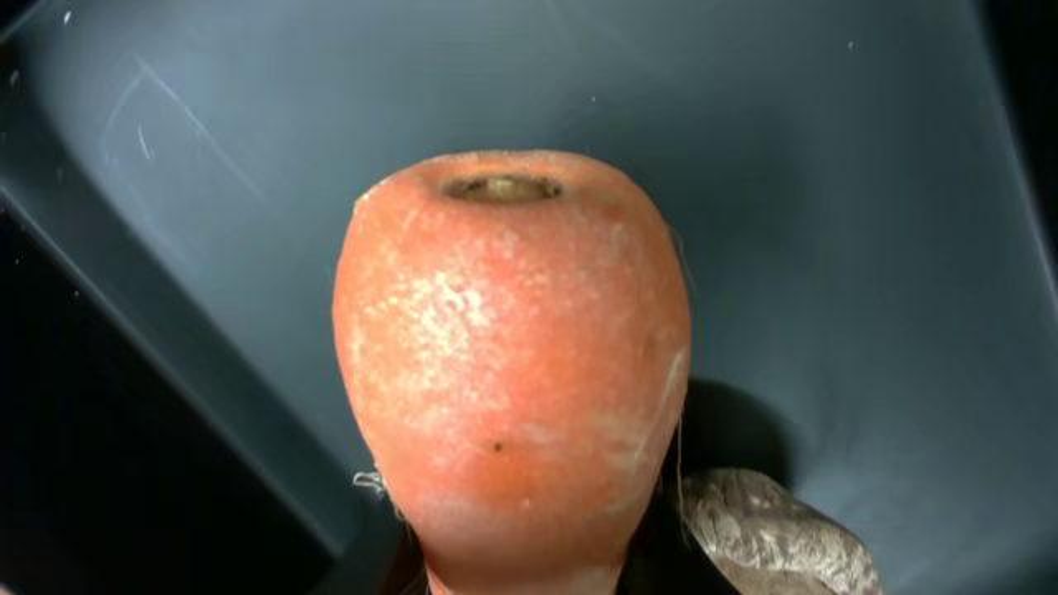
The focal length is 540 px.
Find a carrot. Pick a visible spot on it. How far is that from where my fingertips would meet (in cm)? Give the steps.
Where the fingertips would meet: at (524, 489), depth ≈ 9.5 cm
Carrot: at (513, 311), depth ≈ 6.1 cm
Forward = object depth − fingertip depth = 6.1 − 9.5 = -3.4 cm
Right of the fingertips ≈ -0.1 cm
Down from the fingertips ≈ -3.2 cm
Distance = √(forward² + right² + down²) = √((-3.4)² + (-0.1)² + (-3.2)²) = 4.7 cm
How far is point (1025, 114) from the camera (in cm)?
9.2
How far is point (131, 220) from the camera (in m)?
0.102
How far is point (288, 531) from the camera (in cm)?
12.1
